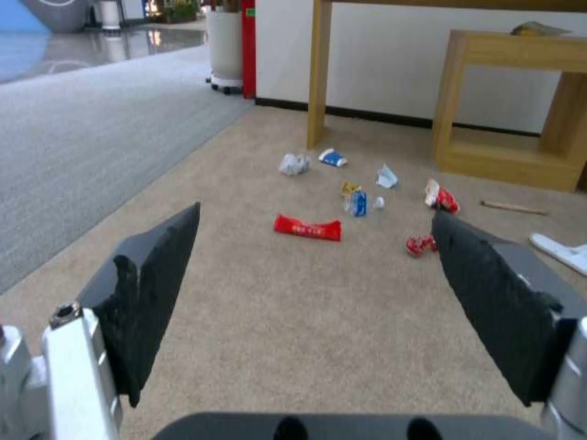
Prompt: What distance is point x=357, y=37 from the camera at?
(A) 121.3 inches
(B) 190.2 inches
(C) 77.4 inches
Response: (C)

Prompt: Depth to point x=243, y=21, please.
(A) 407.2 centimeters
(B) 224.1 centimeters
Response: (B)

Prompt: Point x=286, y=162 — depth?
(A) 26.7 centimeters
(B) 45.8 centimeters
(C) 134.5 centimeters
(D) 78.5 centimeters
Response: (C)

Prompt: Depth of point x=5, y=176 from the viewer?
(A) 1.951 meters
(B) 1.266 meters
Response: (B)

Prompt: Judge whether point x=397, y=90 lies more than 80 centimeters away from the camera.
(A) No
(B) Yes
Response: (B)

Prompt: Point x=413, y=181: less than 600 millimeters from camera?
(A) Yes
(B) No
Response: (B)

